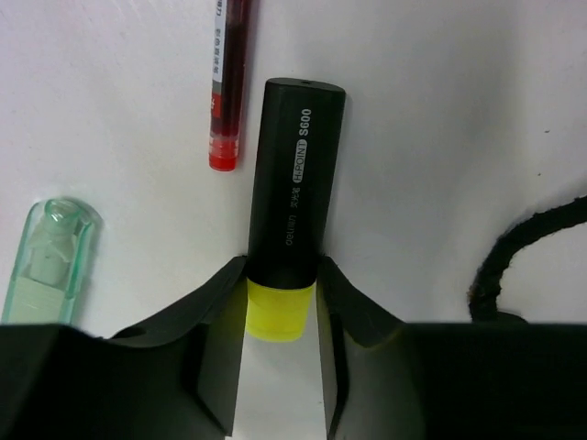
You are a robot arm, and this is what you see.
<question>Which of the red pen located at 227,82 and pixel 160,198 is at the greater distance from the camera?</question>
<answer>Of the red pen located at 227,82 and pixel 160,198, the camera is farther from pixel 160,198.</answer>
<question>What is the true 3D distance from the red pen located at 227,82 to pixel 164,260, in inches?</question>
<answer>Measured point to point, the red pen located at 227,82 and pixel 164,260 are 3.2 in apart.</answer>
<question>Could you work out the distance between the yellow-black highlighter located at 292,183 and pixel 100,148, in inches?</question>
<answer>As the crow flies, the yellow-black highlighter located at 292,183 to pixel 100,148 is 2.7 in.</answer>
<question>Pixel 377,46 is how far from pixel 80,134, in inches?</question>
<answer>Going straight from pixel 80,134 to pixel 377,46 covers 4.0 in.</answer>
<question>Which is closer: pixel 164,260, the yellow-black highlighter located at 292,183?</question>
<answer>Between pixel 164,260 and the yellow-black highlighter located at 292,183, the one more in the foreground is the yellow-black highlighter located at 292,183.</answer>
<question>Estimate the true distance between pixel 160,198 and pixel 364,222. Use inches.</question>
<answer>The segment joining pixel 160,198 and pixel 364,222 has a length of 3.0 in.</answer>
